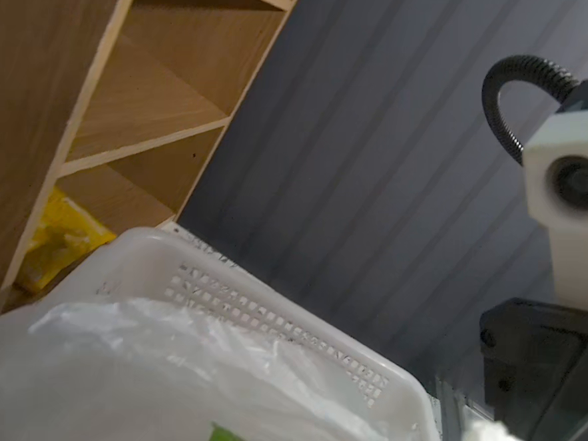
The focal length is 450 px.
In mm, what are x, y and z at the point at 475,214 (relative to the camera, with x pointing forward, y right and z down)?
(636, 273, -9)

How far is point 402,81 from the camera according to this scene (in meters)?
0.609

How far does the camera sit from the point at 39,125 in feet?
1.055

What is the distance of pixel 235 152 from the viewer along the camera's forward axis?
69.5 centimetres

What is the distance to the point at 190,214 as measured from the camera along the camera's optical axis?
741 millimetres

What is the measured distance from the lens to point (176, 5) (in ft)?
1.949

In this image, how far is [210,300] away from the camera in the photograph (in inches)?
18.21

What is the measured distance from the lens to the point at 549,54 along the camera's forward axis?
0.553 metres

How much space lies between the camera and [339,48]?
24.32 inches

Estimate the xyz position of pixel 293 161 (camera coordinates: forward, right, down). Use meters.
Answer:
(0.679, 0.006, -0.076)

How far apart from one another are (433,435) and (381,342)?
0.318 m

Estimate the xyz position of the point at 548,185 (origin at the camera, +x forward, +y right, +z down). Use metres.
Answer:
(0.132, 0.081, -0.011)

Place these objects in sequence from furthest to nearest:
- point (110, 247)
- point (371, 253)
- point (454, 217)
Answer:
point (371, 253) > point (454, 217) > point (110, 247)

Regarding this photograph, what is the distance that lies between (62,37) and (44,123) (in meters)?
0.050

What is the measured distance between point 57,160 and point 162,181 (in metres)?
0.336

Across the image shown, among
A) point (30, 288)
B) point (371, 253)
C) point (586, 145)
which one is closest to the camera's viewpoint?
point (586, 145)

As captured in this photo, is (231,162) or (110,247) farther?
(231,162)

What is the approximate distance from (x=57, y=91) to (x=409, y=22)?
1.411 ft

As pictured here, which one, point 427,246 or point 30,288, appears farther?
point 427,246

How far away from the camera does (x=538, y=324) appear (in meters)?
0.157

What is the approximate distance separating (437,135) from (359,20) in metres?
0.170

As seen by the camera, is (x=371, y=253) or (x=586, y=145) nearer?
(x=586, y=145)

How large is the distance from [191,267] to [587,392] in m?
0.383
